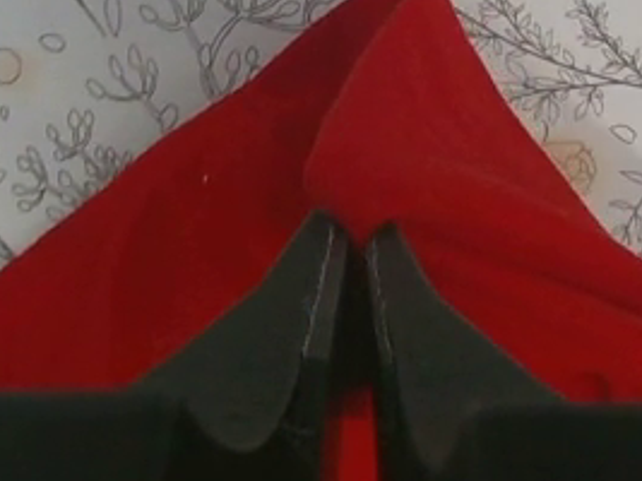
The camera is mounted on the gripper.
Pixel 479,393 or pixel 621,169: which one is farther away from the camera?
pixel 621,169

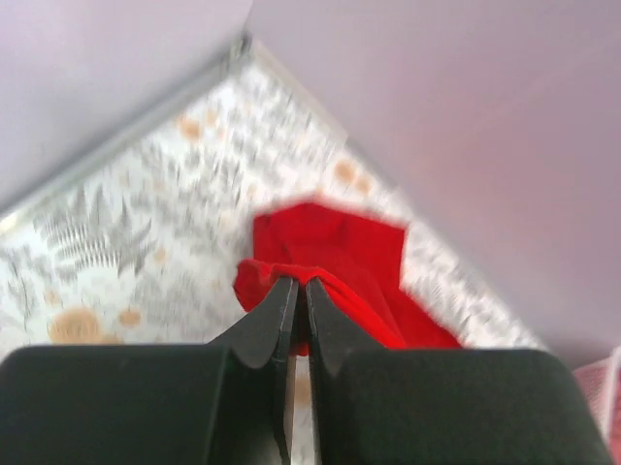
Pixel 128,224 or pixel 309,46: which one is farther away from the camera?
pixel 309,46

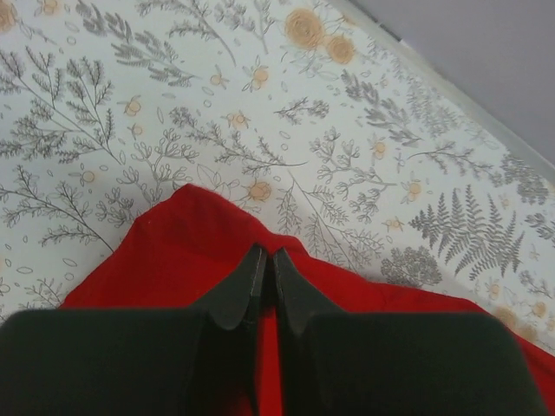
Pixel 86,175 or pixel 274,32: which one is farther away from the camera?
pixel 274,32

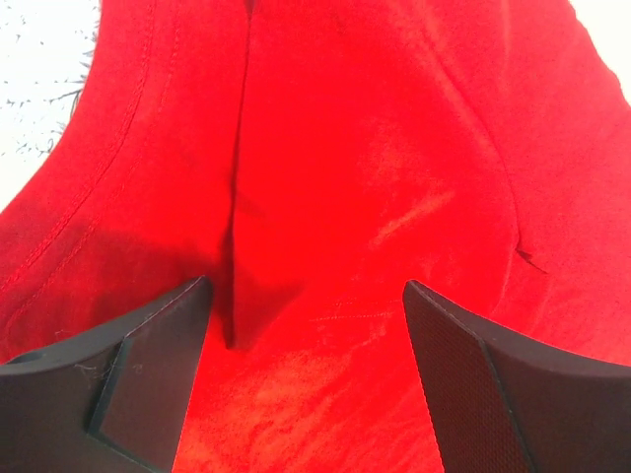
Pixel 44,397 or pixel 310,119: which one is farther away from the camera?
pixel 310,119

